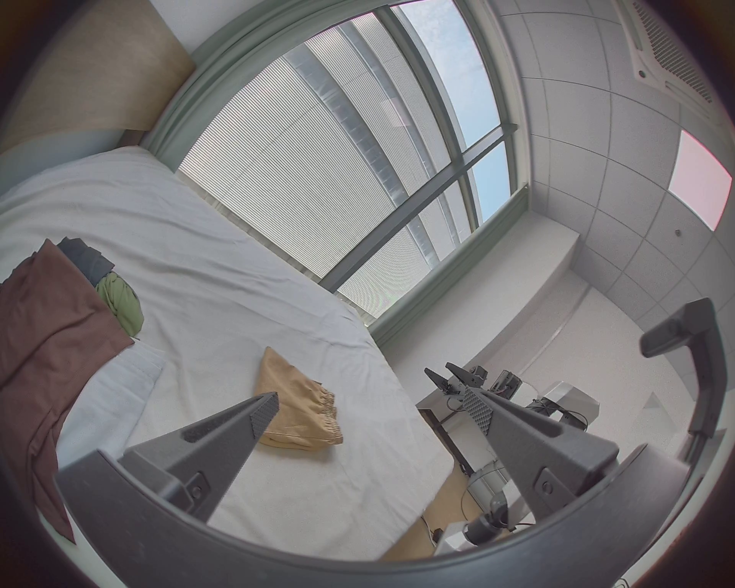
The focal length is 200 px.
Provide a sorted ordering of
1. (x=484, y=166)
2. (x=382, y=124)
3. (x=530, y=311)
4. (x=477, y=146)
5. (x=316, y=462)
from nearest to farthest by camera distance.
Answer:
(x=316, y=462) < (x=382, y=124) < (x=477, y=146) < (x=484, y=166) < (x=530, y=311)

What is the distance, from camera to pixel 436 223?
178.7cm

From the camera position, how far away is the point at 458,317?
2078mm

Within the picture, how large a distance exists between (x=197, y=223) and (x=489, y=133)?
2.497 meters

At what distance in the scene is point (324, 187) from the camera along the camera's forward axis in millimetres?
1217

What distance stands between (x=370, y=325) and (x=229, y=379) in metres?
1.766

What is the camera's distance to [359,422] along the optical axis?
622 millimetres

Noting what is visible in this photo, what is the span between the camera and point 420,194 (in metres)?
1.550

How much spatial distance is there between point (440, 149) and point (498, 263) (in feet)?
4.752

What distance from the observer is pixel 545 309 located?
2116mm

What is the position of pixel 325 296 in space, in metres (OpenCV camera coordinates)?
(-0.307, 0.008, 1.432)

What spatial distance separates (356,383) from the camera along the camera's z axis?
83.0 centimetres

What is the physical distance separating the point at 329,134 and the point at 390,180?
0.576 m

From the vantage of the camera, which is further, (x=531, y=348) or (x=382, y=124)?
(x=531, y=348)

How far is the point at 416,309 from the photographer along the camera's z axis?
7.069ft

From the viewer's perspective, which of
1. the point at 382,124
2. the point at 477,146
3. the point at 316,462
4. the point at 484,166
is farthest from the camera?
the point at 484,166

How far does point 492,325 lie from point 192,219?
2448mm

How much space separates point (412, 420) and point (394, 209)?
1533 millimetres

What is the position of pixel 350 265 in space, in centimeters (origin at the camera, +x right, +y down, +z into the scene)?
(-14.1, -23.9, 160.3)

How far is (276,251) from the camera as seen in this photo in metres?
1.314

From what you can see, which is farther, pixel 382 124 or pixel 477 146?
pixel 477 146

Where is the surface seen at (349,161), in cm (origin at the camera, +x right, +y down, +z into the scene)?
(-12.1, -89.5, 117.9)

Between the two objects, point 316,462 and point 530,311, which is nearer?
point 316,462
